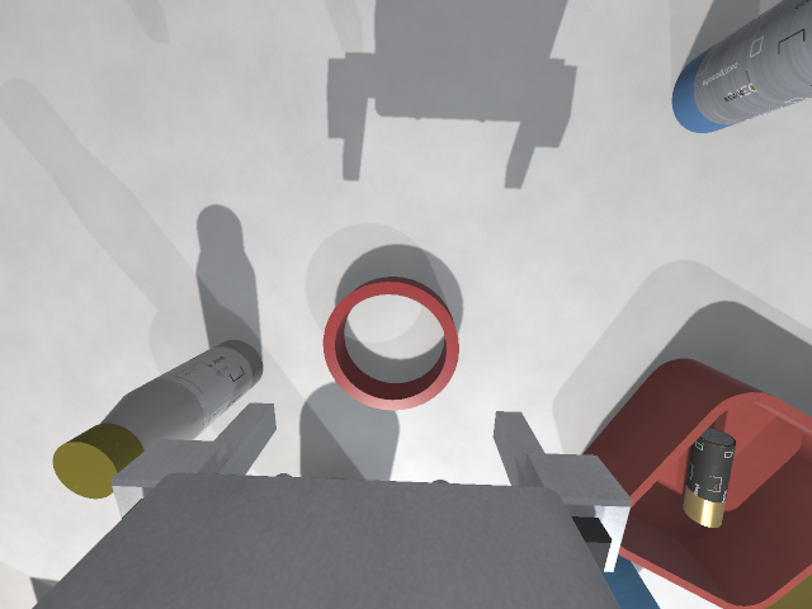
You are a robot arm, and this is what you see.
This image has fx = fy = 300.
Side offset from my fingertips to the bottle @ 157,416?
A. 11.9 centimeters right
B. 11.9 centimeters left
B
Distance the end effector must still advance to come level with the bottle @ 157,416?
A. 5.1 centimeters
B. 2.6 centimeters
B
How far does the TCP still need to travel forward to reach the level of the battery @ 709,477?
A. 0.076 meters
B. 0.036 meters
A
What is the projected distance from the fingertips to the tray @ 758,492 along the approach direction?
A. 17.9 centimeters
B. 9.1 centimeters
B
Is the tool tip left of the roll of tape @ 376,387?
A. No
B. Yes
A
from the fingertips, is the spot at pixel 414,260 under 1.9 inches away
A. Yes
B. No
B
